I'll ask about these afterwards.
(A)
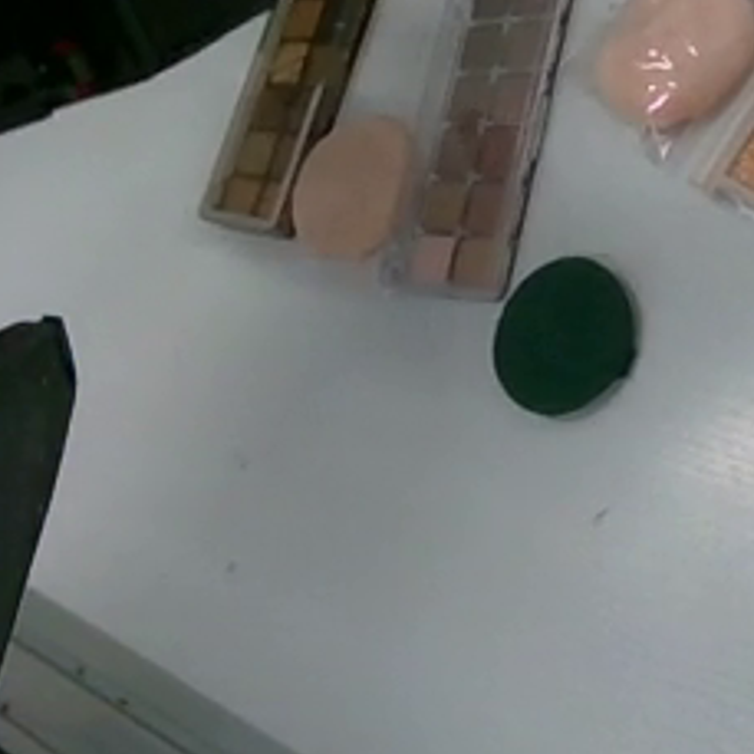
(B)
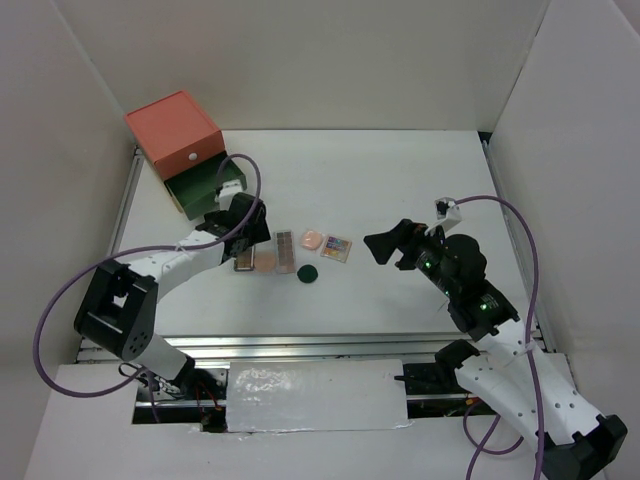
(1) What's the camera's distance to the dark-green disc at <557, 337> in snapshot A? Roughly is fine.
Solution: 42 cm
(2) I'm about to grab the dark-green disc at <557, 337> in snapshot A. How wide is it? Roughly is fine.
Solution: 5 cm
